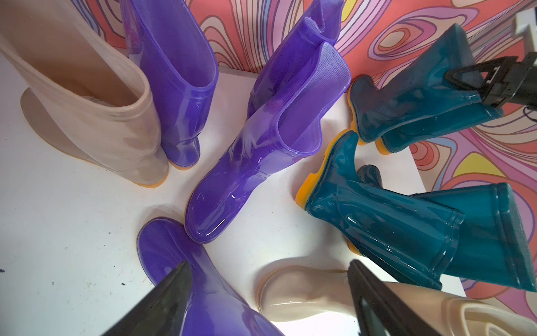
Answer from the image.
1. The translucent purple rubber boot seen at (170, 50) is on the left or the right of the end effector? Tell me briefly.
Hmm, left.
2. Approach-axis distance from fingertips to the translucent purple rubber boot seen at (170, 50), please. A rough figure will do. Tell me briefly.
Around 5 in forward.
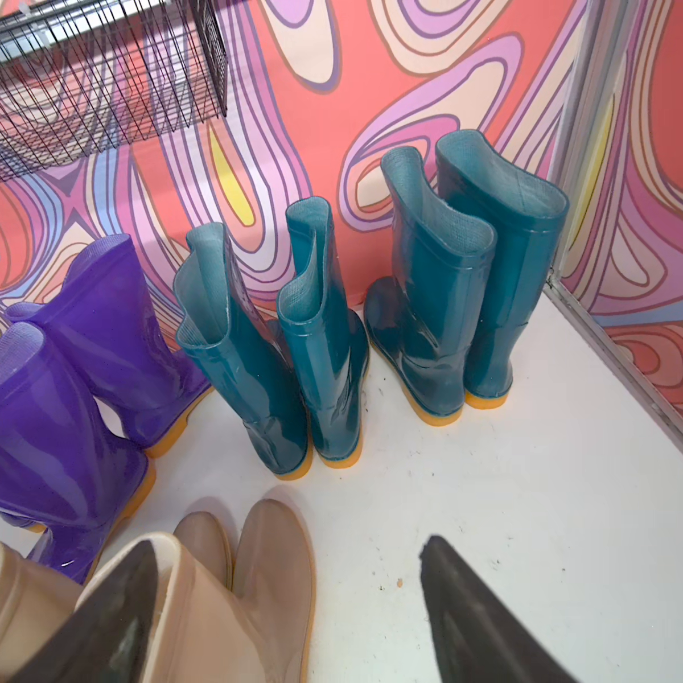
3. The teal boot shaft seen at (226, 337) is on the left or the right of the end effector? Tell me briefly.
Hmm, left.
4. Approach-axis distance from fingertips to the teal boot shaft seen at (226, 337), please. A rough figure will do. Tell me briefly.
Around 8 in forward.
